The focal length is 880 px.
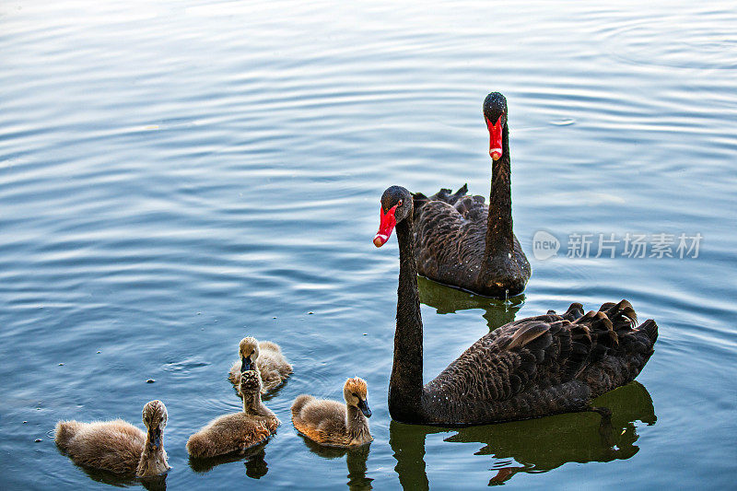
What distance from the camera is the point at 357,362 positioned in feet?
18.7

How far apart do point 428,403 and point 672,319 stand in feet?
6.62

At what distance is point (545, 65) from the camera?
1205 cm

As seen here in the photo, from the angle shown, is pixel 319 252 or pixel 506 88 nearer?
pixel 319 252

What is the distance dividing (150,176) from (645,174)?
16.5 ft

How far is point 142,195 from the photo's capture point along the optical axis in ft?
28.8

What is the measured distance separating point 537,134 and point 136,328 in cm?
535

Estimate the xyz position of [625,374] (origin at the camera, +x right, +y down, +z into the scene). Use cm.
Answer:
(152, 77, 523)

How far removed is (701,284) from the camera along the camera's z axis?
6430 millimetres

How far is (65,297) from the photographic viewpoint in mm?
6789

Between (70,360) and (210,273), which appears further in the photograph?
(210,273)

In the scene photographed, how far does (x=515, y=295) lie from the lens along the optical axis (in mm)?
6719

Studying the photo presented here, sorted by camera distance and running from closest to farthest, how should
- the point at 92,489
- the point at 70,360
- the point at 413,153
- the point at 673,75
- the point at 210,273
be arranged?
the point at 92,489 < the point at 70,360 < the point at 210,273 < the point at 413,153 < the point at 673,75

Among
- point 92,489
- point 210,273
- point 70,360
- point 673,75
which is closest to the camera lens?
point 92,489

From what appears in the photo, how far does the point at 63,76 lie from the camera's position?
1267 centimetres

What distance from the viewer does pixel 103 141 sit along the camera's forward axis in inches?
408

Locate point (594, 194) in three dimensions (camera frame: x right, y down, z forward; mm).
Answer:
(2101, -471, 8188)

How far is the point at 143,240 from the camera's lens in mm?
7754

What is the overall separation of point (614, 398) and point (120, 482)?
2.90 meters

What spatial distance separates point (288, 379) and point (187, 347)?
83 cm

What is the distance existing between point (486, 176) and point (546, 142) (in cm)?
115

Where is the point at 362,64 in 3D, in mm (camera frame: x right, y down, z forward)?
(-87, -2624, 12742)

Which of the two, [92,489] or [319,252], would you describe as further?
[319,252]
